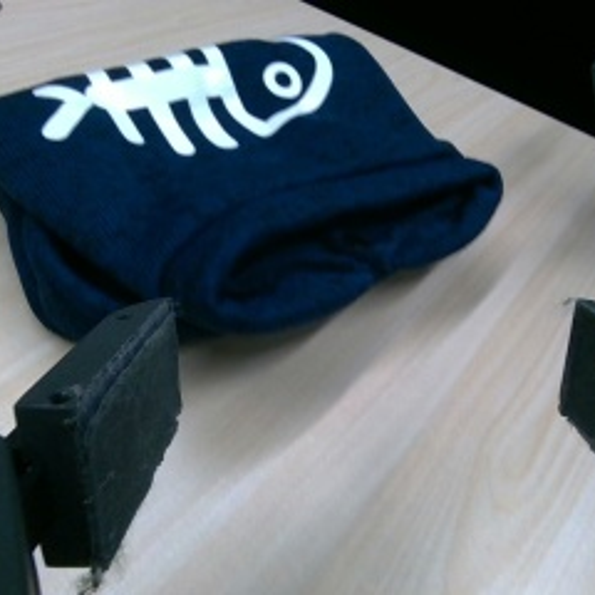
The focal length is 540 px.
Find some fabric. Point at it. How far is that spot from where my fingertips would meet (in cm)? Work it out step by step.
Where the fingertips would meet: at (370, 333), depth ≈ 11.4 cm
Fabric: at (224, 177), depth ≈ 21.1 cm
Forward = object depth - fingertip depth = 21.1 - 11.4 = 9.7 cm
Right of the fingertips ≈ -4.9 cm
Down from the fingertips ≈ -5.5 cm
Total distance = sqrt(forward^2 + right^2 + down^2) = sqrt(9.7^2 + (-4.9)^2 + (-5.5)^2) = 12.2 cm
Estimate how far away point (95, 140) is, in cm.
21.0
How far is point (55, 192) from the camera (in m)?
0.185
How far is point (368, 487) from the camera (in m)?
0.180
